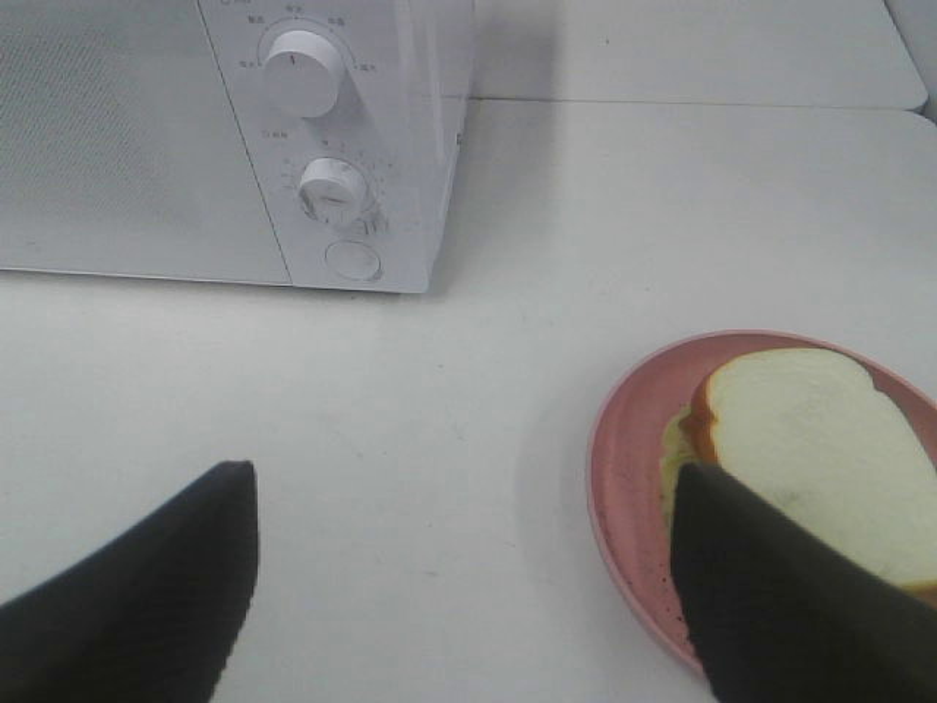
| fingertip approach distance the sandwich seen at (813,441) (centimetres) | 21 |
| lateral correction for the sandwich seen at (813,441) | right |
